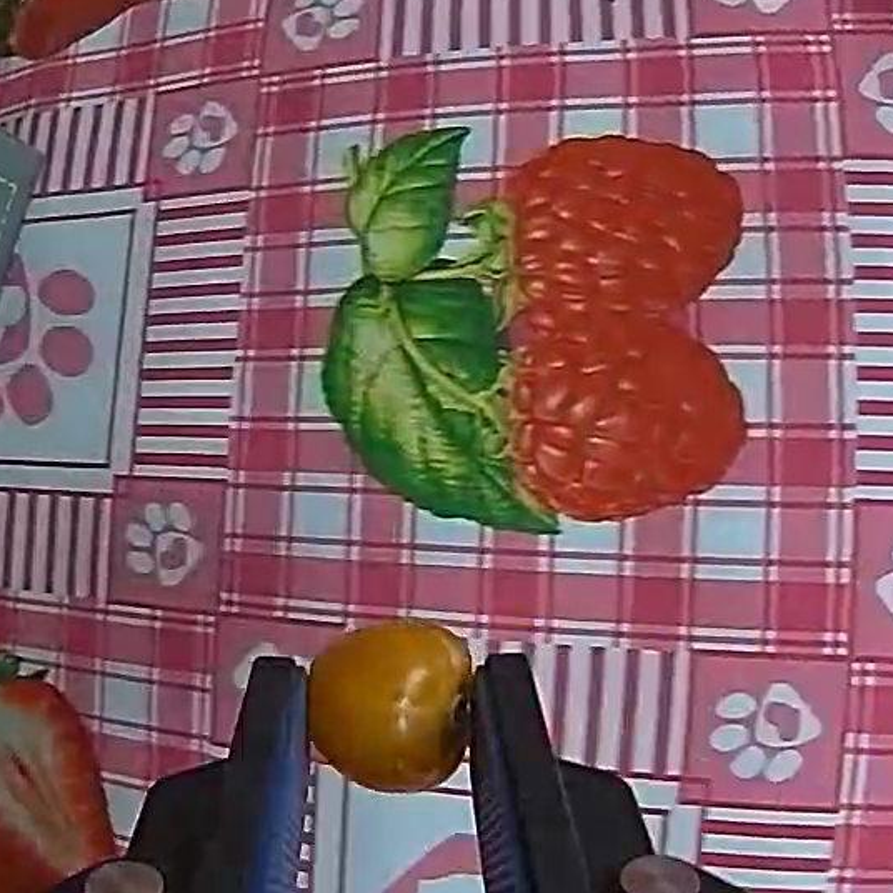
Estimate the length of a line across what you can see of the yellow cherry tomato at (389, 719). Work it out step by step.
Real span ≈ 2.1 cm
Opposite edges: (389, 622), (389, 790)
Span in the image = 790 − 622 = 168 px
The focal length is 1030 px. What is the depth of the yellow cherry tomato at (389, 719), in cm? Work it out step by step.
Distance from the camera = focal length × real span / span in the image = 1030 × 2.1 / 168 = 12.9 cm
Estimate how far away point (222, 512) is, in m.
0.220
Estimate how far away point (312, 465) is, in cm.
21.4
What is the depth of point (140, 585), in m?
0.226
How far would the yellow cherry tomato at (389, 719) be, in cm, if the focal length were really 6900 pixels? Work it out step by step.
Distance from the camera = focal length × real span / span in the image = 6900 × 2.1 / 168 = 86.2 cm
